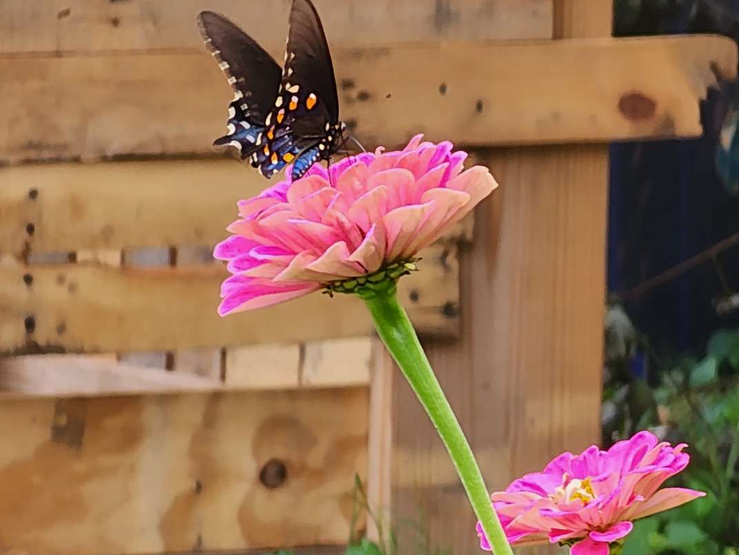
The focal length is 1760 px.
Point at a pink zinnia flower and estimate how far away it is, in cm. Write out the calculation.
Pixel: (347, 222)
Opposite edges: (223, 284), (485, 168)
Span in the image = √((485 - 223)² + (284 - 168)²) = 287 px
Physical span ≈ 9.0 cm
Distance = focal length · physical span / span in the image = 1760 · 9.0 / 287 = 55.2 cm
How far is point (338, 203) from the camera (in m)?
0.55
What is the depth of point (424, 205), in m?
0.55
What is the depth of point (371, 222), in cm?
55.1
